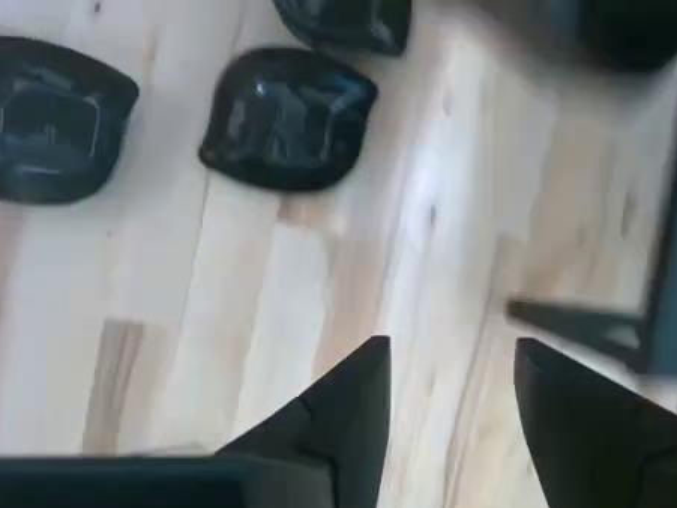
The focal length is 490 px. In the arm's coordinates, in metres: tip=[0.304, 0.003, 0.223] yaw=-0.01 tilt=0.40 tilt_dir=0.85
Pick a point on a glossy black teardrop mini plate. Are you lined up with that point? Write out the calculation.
Glossy black teardrop mini plate: pixel (32, 102)
Going straight down, the gripper lands at: (335, 281)
Gap right in the picture ≈ -0.164 m
Gap up in the picture ≈ 0.100 m
Picture right, in the arm's axes = (cos(yaw), sin(yaw)) = (cos(-0.01), sin(-0.01)) = (1.000, -0.010)
Picture up, in the arm's axes = (-sin(yaw), cos(yaw)) = (0.010, 1.000)
Move = gap right · picture right + gap up · picture up = -0.164 · (1.000, -0.010) + 0.100 · (0.010, 1.000) = (-0.163, 0.102) m
Target = tip + move = (0.304, 0.003) + (-0.163, 0.102) = (0.141, 0.105) m
Length of the move = √((-0.163)² + 0.102²) = 0.192 m
Lined up (within 0.02 m)? 0.192 ≥ 0.02, so no
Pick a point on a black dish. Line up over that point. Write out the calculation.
Black dish: pixel (349, 23)
Going straight down, the gripper lands at: (335, 281)
Gap right in the picture ≈ 0.006 m
Gap up in the picture ≈ 0.157 m
Picture right, in the arm's axes = (cos(yaw), sin(yaw)) = (cos(-0.01), sin(-0.01)) = (1.000, -0.010)
Picture up, in the arm's axes = (-sin(yaw), cos(yaw)) = (0.010, 1.000)
Move = gap right · picture right + gap up · picture up = 0.006 · (1.000, -0.010) + 0.157 · (0.010, 1.000) = (0.008, 0.157) m
Target = tip + move = (0.304, 0.003) + (0.008, 0.157) = (0.312, 0.160) m
Length of the move = √(0.008² + 0.157²) = 0.157 m
Lined up before moving (within 0.02 m)? 0.157 ≥ 0.02, so no
